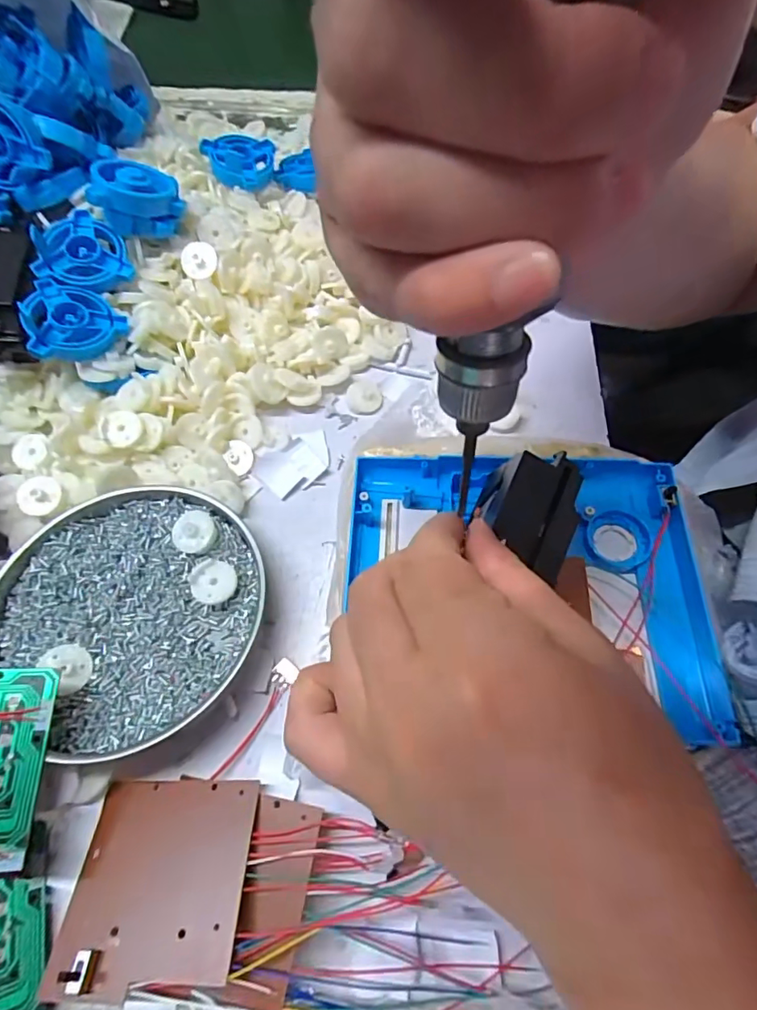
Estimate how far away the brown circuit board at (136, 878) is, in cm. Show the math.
Edges: (121, 783), (121, 1001)
Real size: about 8.9 cm
Size in the image = 1001 - 783 = 218 px
Focal length: about 510 px
Depth = focal length * real size / size in the image = 510 * 8.9 / 218 = 20.8 cm
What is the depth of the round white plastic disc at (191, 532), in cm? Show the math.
Edges: (196, 508), (196, 555)
Real size: about 2.5 cm
Size in the image = 555 - 508 = 47 px
Depth = focal length * real size / size in the image = 510 * 2.5 / 47 = 27.1 cm
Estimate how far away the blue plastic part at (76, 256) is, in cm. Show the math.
Edges: (30, 266), (133, 266)
Real size: about 6.3 cm
Size in the image = 133 - 30 = 103 px
Depth = focal length * real size / size in the image = 510 * 6.3 / 103 = 31.2 cm
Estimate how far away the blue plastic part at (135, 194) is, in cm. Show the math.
Edges: (85, 198), (182, 198)
Real size: about 6.1 cm
Size in the image = 182 - 85 = 97 px
Depth = focal length * real size / size in the image = 510 * 6.1 / 97 = 32.1 cm
